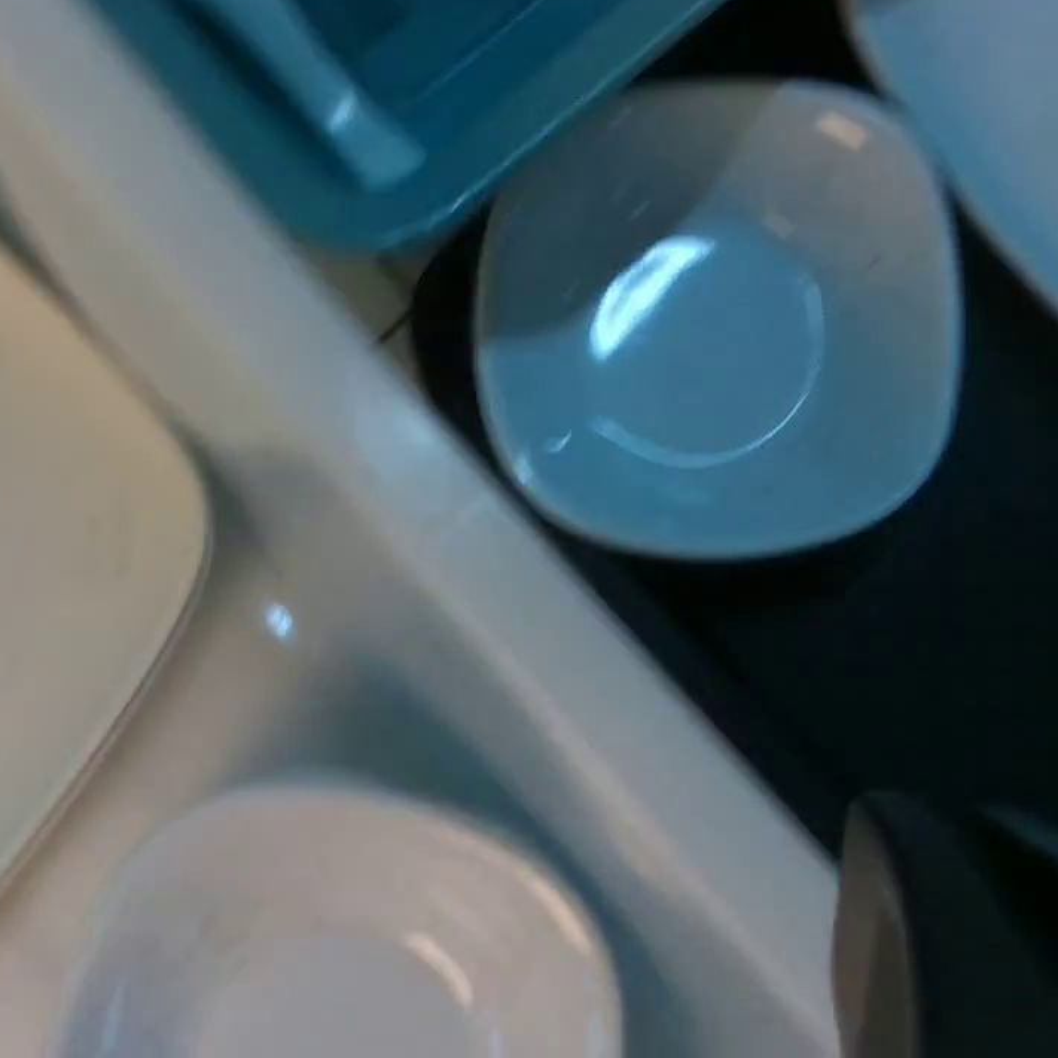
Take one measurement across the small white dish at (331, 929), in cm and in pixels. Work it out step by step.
Physical size ≈ 10.6 cm
Opposite edges: (103, 921), (590, 921)
Size in pixels = 590 - 103 = 487 px
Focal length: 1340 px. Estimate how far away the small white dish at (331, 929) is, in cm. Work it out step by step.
Distance from the camera = focal length × physical size / size in pixels = 1340 × 10.6 / 487 = 29.2 cm
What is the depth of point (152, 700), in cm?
35.9
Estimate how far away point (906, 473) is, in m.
0.347
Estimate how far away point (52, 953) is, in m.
0.349
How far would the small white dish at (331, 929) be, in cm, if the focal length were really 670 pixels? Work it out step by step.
Distance from the camera = focal length × physical size / size in pixels = 670 × 10.6 / 487 = 14.6 cm
